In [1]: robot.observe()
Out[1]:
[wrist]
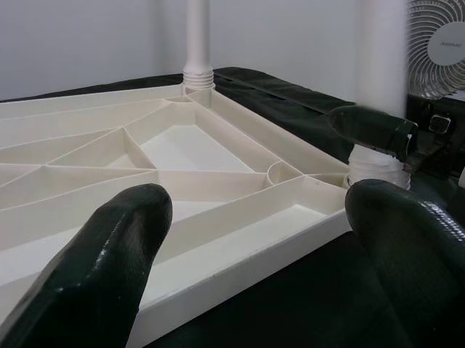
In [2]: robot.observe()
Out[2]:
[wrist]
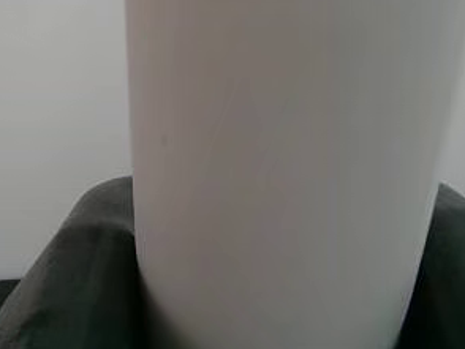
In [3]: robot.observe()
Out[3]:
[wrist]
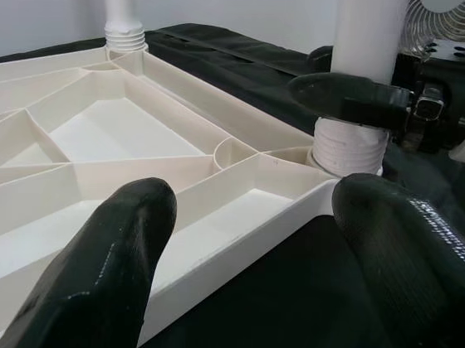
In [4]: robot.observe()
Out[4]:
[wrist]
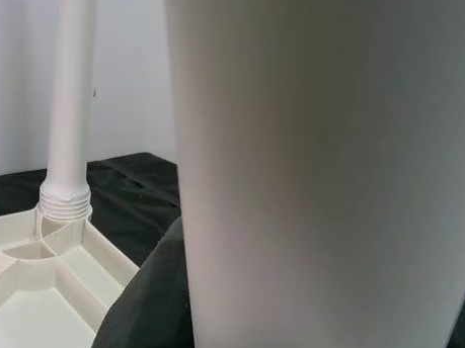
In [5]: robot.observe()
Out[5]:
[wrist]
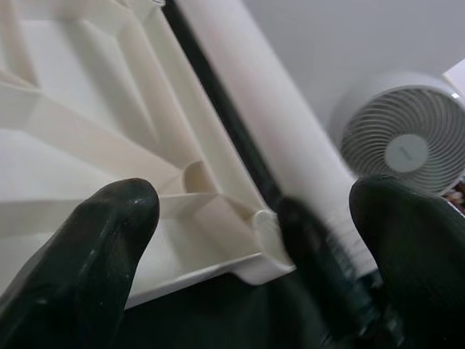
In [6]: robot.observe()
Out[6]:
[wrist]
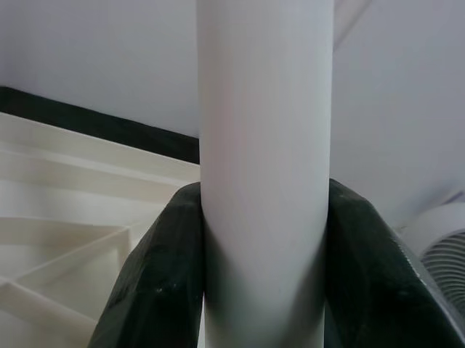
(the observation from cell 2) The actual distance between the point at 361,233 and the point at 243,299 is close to 1.3cm.
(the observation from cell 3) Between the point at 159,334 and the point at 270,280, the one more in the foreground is the point at 159,334.
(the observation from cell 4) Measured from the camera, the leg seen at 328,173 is 5.0cm away.
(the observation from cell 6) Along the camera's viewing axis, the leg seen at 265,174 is 6.6cm out.
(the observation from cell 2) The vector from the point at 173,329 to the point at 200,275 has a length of 0.9cm.
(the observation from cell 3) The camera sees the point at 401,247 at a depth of 7.0cm.
